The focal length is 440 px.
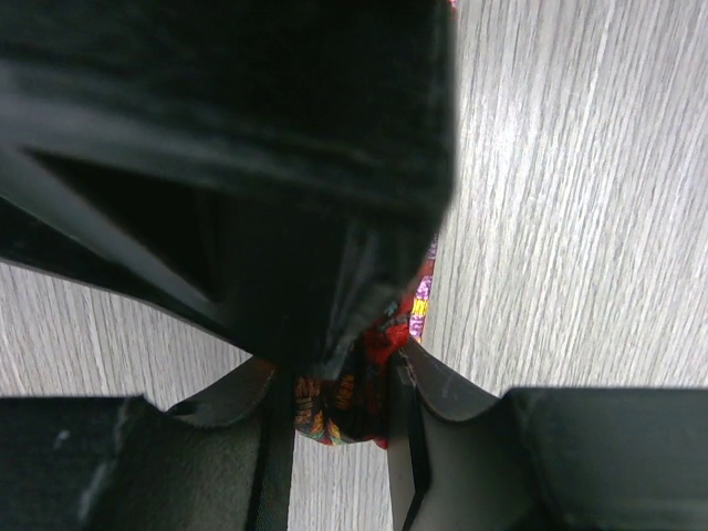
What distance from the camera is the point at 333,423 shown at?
124 millimetres

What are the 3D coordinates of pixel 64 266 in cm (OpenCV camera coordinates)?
(-4.1, 0.0, 6.1)

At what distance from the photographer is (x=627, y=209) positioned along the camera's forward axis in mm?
141

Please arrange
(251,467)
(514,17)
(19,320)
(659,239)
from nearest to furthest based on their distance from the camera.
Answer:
(251,467) < (514,17) < (659,239) < (19,320)

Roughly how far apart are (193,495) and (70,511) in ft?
0.06

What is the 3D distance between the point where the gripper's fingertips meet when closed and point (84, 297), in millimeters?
98

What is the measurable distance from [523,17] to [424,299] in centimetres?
8.9

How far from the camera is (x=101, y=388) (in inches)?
6.83

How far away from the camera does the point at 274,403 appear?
0.07 metres

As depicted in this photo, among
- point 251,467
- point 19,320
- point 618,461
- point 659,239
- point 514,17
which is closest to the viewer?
point 618,461

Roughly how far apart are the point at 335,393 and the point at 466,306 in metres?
0.06

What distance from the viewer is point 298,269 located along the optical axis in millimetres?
60

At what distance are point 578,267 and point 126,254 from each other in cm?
14.0

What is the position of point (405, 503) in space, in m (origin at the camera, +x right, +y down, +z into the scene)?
(0.010, 0.045, 0.082)

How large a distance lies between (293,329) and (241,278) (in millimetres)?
15

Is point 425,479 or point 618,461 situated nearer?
point 618,461

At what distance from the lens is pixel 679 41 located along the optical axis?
0.12 meters

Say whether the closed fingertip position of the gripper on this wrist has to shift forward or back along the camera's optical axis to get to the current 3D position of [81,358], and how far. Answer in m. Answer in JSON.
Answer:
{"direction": "forward", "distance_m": 0.019}

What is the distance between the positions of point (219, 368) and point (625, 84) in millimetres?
168

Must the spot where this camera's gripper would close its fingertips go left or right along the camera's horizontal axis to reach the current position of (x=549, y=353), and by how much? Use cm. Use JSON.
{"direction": "right", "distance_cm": 7.5}

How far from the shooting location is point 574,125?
0.13 metres

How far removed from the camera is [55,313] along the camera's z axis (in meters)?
0.16

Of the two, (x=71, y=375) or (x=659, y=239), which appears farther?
(x=71, y=375)

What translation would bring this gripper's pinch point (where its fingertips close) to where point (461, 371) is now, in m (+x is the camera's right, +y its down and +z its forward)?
(0.044, 0.021, 0.015)

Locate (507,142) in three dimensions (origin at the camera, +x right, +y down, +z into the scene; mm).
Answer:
(48, -39, 136)

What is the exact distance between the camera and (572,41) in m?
0.13

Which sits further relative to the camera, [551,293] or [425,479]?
[551,293]
